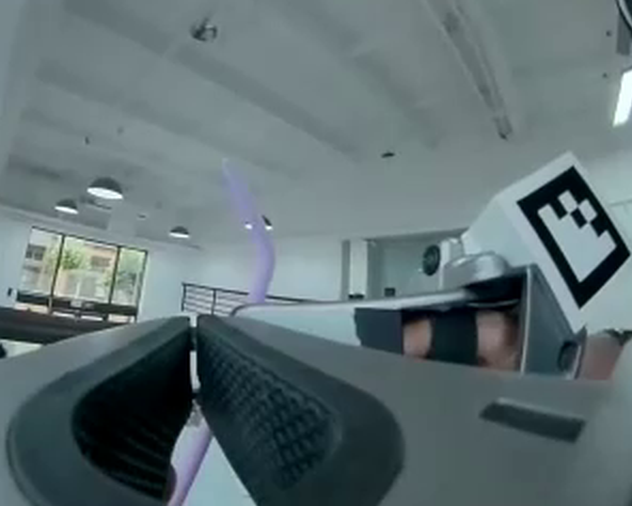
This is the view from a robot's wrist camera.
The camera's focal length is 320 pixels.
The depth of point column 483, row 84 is 3.6 metres.
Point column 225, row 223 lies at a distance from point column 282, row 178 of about 1.7 metres.
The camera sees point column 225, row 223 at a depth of 7.2 metres.
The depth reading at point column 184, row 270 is 7.2 metres.
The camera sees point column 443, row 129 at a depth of 5.1 metres.
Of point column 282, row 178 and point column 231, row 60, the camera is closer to point column 231, row 60.
